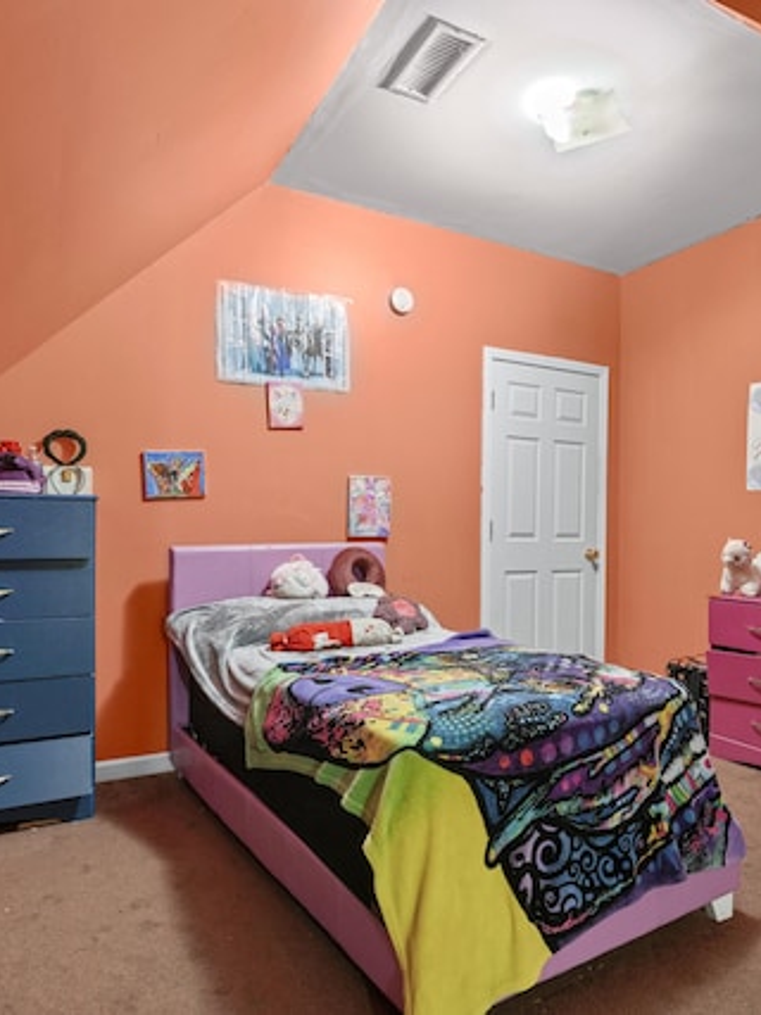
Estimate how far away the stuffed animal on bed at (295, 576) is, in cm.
320.9
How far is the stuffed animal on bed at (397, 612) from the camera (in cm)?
292.7
